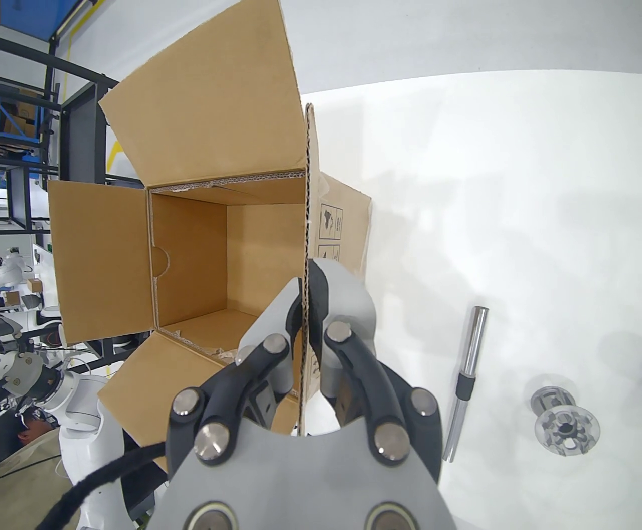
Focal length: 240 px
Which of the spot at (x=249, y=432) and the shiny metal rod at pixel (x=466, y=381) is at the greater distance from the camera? The shiny metal rod at pixel (x=466, y=381).
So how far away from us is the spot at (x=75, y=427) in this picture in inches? Approx. 17.8 inches.
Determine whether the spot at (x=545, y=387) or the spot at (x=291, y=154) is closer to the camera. The spot at (x=291, y=154).
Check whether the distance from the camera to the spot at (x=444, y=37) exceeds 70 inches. Nope.
